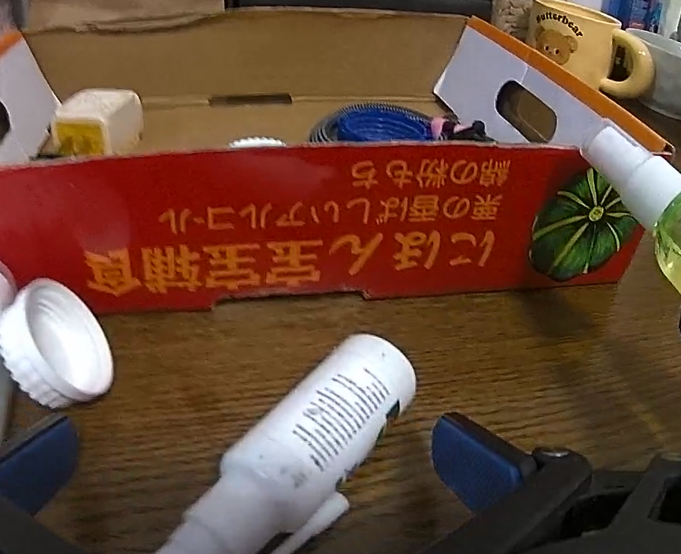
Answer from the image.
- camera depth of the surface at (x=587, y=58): 48 centimetres
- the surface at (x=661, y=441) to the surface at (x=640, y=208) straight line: 9 centimetres
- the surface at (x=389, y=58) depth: 39 centimetres
